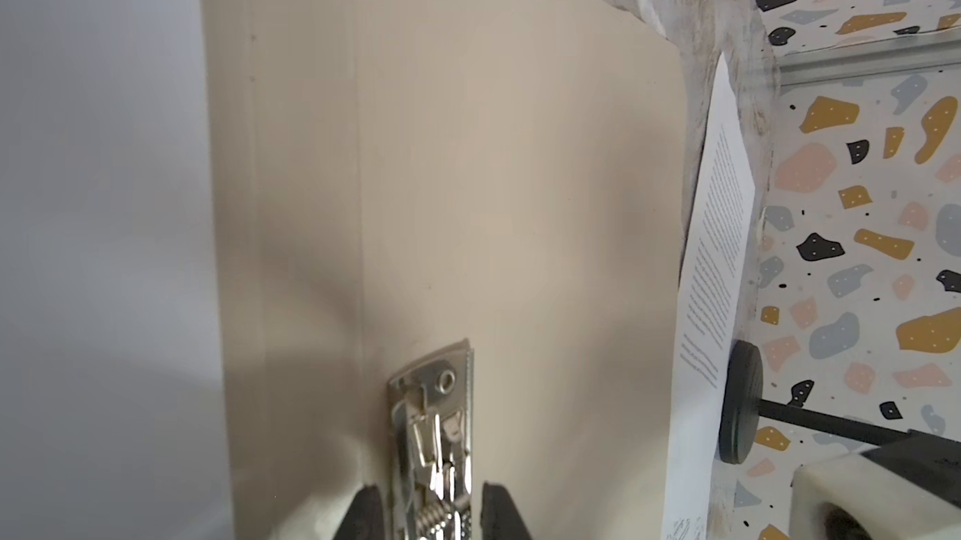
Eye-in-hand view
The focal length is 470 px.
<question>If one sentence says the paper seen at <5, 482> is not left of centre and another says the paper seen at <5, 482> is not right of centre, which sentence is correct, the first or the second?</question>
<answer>The second.</answer>
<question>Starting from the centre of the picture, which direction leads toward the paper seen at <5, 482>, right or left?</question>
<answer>Left.</answer>
